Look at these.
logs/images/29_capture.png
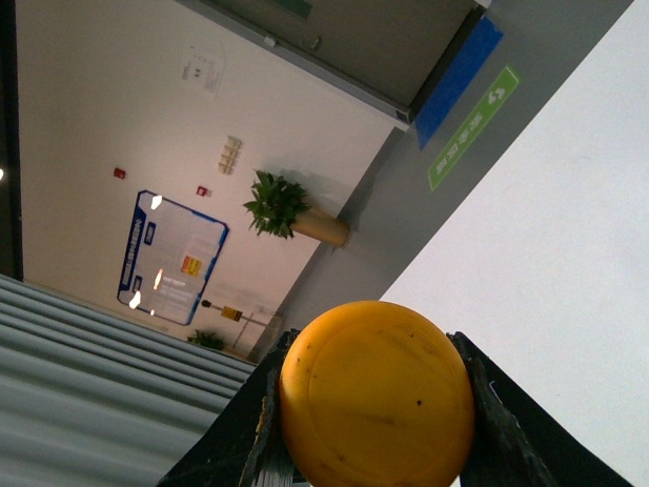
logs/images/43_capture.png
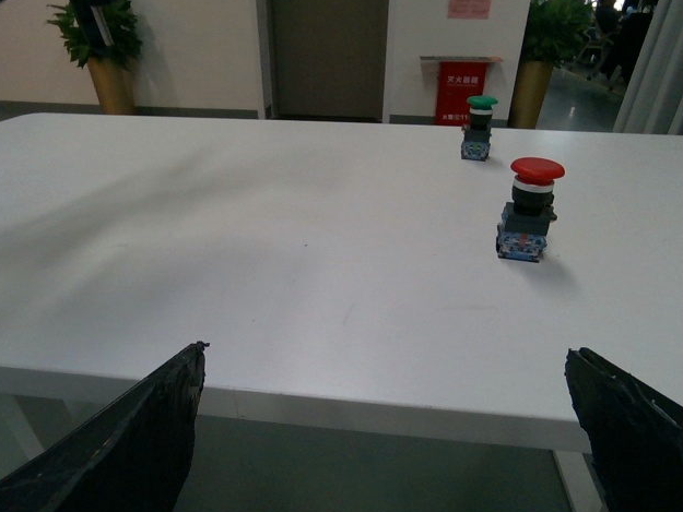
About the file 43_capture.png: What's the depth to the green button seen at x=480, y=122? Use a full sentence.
Judging by eye, the green button seen at x=480, y=122 is 0.554 metres from the camera.
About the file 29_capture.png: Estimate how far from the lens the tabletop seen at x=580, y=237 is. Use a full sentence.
The distance from the camera to the tabletop seen at x=580, y=237 is 0.362 metres.
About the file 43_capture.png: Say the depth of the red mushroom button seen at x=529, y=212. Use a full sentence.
The red mushroom button seen at x=529, y=212 sits 0.323 metres from the camera.
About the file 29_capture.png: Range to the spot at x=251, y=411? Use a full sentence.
The distance between the lens and the spot at x=251, y=411 is 0.071 metres.
